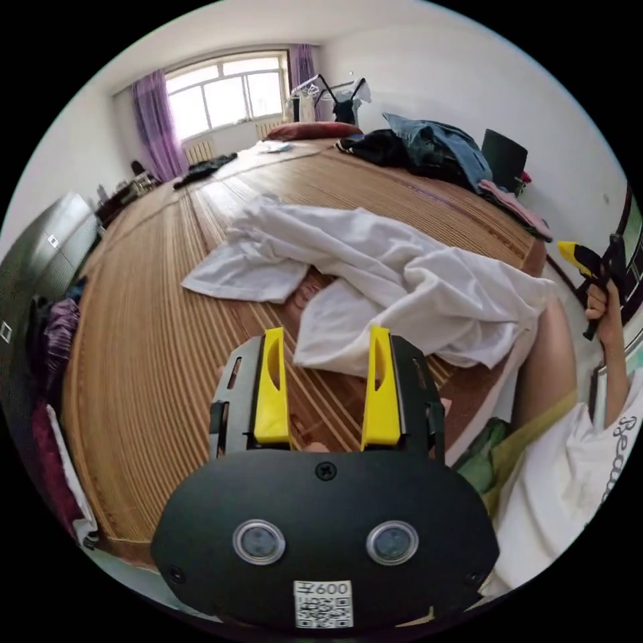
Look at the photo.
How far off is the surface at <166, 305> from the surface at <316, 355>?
33.8 centimeters
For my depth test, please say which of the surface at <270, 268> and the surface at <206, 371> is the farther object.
the surface at <270, 268>
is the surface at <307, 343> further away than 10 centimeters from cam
yes
